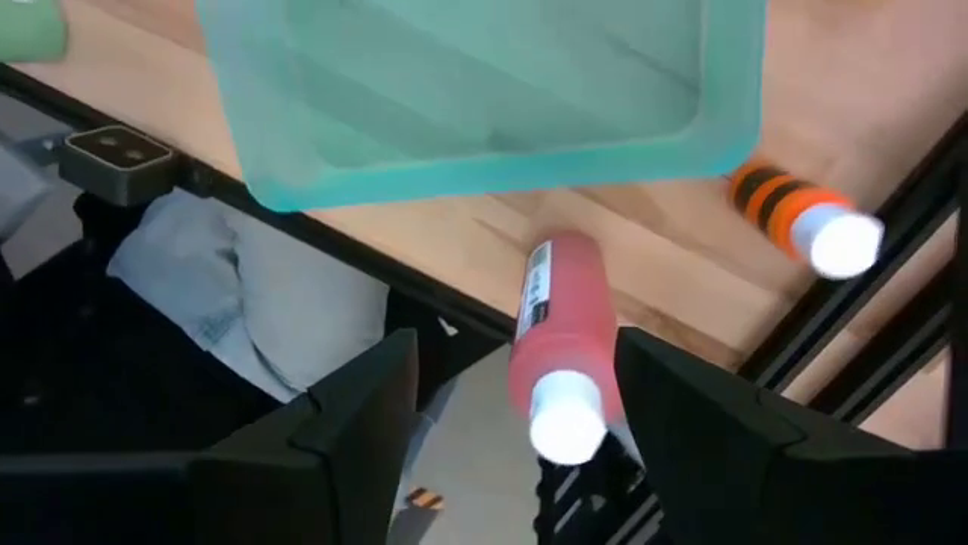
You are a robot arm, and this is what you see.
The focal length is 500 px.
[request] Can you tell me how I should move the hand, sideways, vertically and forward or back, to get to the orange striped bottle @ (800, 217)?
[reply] right by 0.129 m, up by 0.003 m and forward by 0.113 m
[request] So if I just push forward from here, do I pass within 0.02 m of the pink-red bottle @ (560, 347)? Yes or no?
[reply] no
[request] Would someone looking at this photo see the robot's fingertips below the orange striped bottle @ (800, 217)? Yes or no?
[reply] yes
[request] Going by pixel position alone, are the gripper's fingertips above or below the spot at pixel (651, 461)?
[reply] above
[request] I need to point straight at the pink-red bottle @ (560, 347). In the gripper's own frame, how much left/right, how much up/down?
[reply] right by 0.021 m and down by 0.042 m
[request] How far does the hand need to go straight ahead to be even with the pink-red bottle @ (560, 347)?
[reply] about 0.078 m
